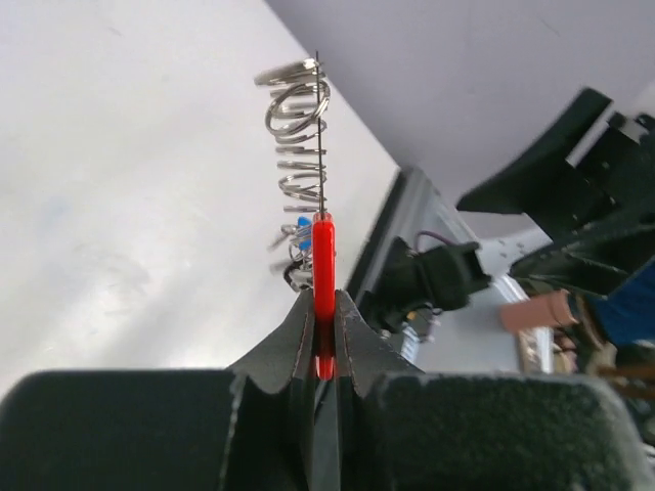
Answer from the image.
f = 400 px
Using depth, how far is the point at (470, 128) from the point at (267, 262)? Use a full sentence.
The Euclidean distance from the point at (470, 128) to the point at (267, 262) measures 46.5 centimetres.
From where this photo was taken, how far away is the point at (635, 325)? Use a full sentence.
Measured from the camera, the point at (635, 325) is 163.7 centimetres away.
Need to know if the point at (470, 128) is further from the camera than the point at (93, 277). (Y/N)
Y
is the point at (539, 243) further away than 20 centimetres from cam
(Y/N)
Y
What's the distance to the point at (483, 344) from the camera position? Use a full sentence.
The estimated depth of the point at (483, 344) from the camera is 77.4 centimetres.
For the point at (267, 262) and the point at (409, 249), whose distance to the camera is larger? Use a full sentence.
Between the point at (409, 249) and the point at (267, 262), the one that lies farther from the camera is the point at (409, 249).
